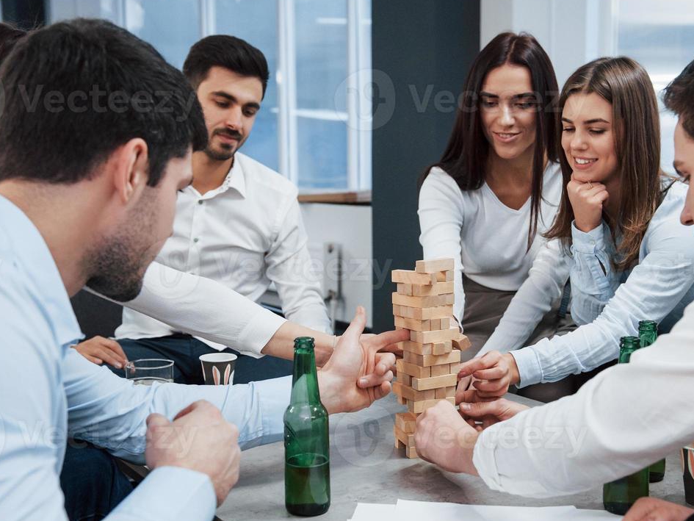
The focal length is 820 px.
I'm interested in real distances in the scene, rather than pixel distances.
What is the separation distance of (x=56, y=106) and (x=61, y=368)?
1.14ft

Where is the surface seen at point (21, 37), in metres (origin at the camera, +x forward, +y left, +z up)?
(1.96, 0.74, 0.51)

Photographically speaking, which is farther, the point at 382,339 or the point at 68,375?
the point at 382,339

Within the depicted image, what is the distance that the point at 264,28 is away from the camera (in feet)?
29.2

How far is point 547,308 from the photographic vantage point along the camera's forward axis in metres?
2.66

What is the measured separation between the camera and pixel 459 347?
1717 millimetres

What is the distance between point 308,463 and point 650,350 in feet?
2.05

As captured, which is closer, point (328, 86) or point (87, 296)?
point (87, 296)

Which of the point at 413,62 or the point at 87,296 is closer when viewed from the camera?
the point at 87,296

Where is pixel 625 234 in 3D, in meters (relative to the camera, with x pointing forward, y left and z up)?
(2.33, -0.81, 0.08)

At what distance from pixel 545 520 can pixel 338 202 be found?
423 cm

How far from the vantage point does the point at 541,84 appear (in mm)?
2878

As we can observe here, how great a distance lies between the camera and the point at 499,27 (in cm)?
428

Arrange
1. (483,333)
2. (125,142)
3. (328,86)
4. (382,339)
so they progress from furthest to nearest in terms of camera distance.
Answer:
(328,86) → (483,333) → (382,339) → (125,142)

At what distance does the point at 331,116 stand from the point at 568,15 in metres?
4.40

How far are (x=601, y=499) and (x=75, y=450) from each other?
3.37 feet

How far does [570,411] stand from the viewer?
120 cm

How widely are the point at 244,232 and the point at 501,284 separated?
0.98 metres

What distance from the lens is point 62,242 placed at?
3.79ft

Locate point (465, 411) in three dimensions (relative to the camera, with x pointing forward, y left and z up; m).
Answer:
(1.74, -0.26, -0.32)

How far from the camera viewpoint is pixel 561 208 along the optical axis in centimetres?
260

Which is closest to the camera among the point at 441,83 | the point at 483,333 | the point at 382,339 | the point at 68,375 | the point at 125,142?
the point at 125,142

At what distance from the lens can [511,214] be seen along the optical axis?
2.94 metres
